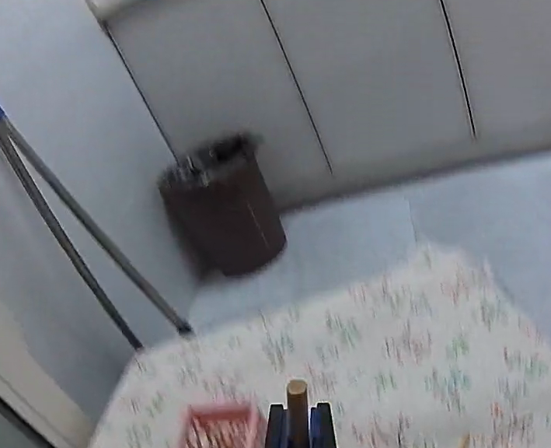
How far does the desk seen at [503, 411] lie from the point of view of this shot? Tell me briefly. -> Close to 15.0 inches.
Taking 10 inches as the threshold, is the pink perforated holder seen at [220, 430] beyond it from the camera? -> yes
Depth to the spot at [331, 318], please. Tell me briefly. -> Around 22.4 inches.
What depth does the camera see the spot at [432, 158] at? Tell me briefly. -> It's 49.0 inches away.
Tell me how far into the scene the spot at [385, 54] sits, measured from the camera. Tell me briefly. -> About 43.5 inches from the camera.
